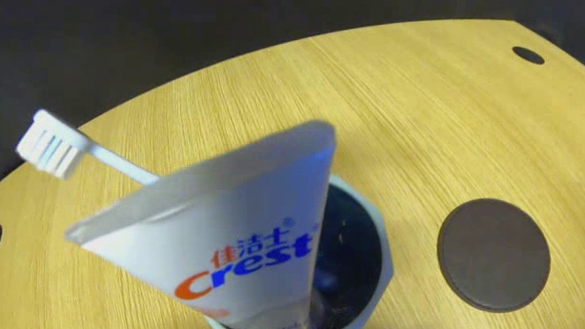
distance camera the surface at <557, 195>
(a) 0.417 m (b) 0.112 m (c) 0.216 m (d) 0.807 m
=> c
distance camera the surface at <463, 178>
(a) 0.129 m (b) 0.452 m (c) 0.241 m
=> c
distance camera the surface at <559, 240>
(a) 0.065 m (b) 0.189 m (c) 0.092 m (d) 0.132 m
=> b
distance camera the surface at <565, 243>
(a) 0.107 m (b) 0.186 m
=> b
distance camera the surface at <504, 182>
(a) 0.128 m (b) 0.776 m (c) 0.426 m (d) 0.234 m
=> d
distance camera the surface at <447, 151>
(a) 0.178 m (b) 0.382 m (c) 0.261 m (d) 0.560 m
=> c
